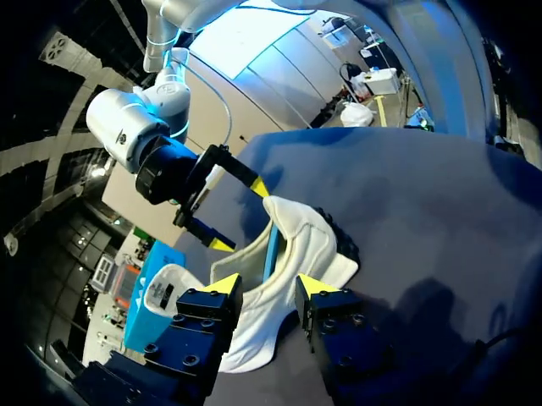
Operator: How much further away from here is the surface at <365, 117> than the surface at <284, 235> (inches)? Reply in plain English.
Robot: Depth-wise, the surface at <365, 117> exceeds the surface at <284, 235> by 48.4 inches.
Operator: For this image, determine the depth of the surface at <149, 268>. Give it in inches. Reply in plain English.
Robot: The surface at <149, 268> is at a depth of 17.9 inches.
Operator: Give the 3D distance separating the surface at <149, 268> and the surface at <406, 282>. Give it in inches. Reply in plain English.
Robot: Measured point to point, the surface at <149, 268> and the surface at <406, 282> are 24.7 inches apart.
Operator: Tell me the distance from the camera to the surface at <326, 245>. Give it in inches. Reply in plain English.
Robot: The surface at <326, 245> appears at a camera distance of 6.7 inches.
